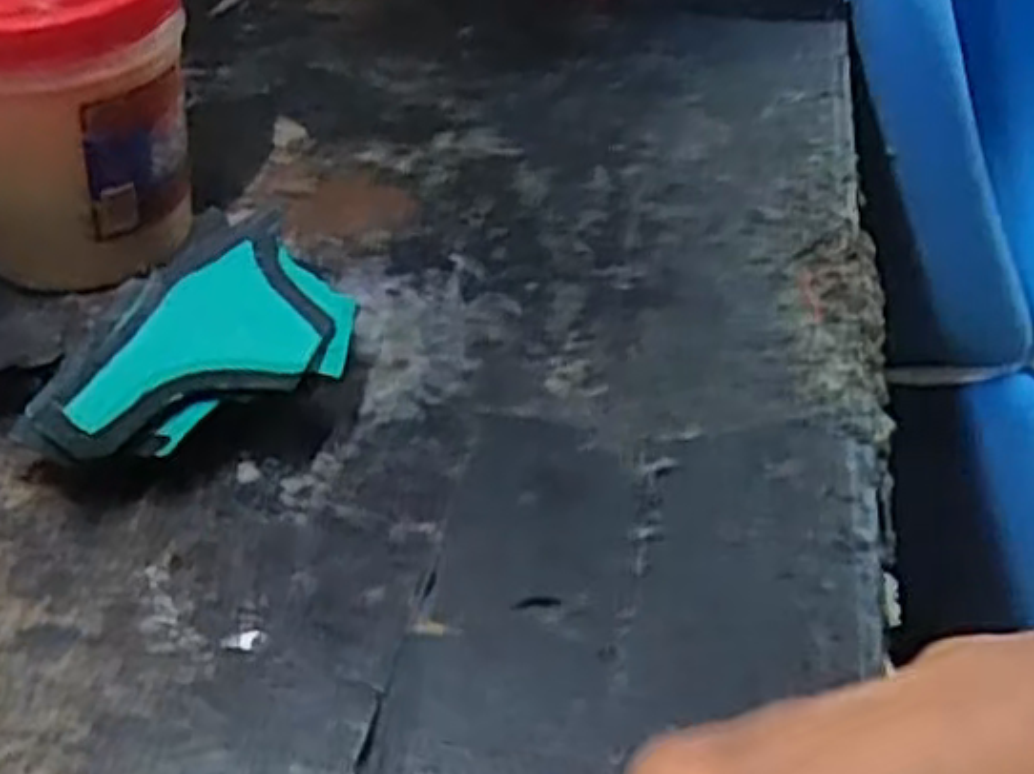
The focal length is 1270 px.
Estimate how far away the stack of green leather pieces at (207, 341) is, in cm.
52.7
